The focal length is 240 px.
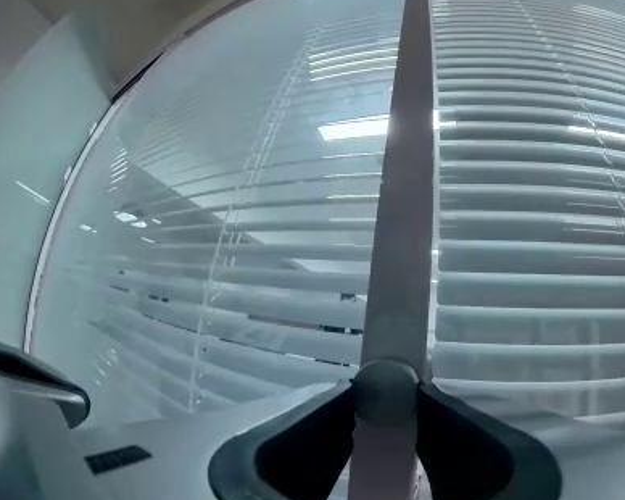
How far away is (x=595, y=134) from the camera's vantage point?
0.310 feet

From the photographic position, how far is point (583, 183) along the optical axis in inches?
3.68

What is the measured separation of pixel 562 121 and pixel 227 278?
30.6cm

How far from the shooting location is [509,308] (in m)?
0.097

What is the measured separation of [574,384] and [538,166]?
0.139m

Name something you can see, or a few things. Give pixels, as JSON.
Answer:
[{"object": "thin rod", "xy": [389, 320]}]

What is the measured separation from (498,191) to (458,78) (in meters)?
0.125

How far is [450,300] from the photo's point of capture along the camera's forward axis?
0.114 metres

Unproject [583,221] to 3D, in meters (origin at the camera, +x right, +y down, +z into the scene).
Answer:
(0.161, -0.020, 0.088)

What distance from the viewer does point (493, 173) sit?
126mm

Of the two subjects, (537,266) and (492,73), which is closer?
(537,266)

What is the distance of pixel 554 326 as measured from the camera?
0.082m

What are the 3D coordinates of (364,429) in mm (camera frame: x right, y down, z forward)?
(21, 87, 99)

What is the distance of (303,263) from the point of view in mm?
183

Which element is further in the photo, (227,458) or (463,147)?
(463,147)

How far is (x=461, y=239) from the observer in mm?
122

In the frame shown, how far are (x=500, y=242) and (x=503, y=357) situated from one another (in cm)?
6.5

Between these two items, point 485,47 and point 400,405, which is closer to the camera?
point 400,405
